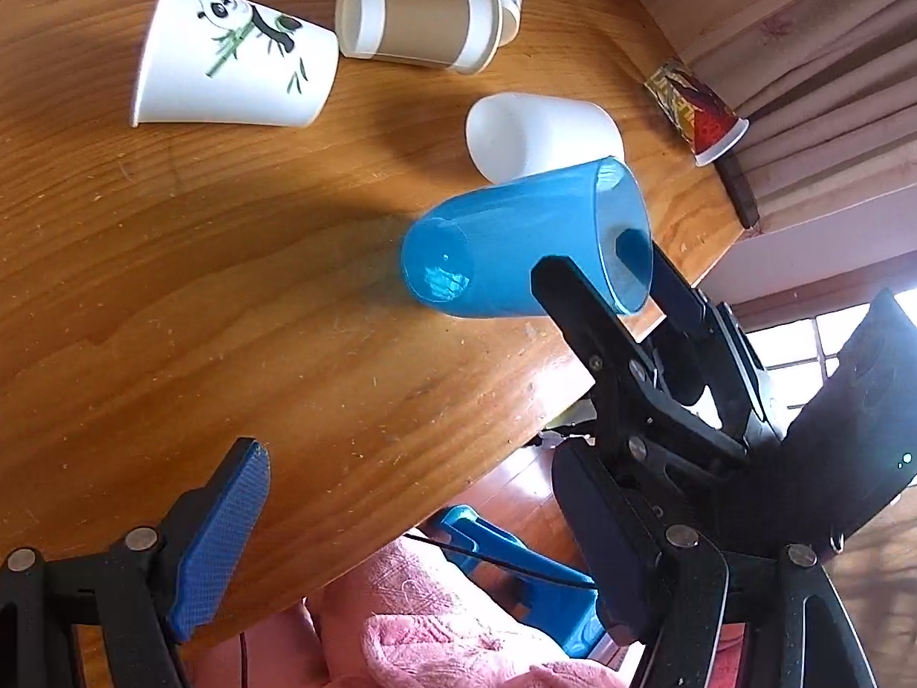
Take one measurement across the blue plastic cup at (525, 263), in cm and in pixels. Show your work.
True size ≈ 5.5 cm
Opposite edges: (524, 177), (527, 315)
Size in pixels = √((527 − 524)² + (315 − 177)²) = 138 px
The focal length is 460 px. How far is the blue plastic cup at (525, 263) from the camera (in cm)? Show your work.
Distance from the camera = focal length × true size ÷ size in pixels = 460 × 5.5 ÷ 138 = 18.3 cm
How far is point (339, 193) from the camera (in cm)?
22.3
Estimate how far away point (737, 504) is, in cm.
11.9
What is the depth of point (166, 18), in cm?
12.7
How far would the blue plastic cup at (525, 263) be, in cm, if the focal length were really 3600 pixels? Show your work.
Distance from the camera = focal length × true size ÷ size in pixels = 3600 × 5.5 ÷ 138 = 143.5 cm
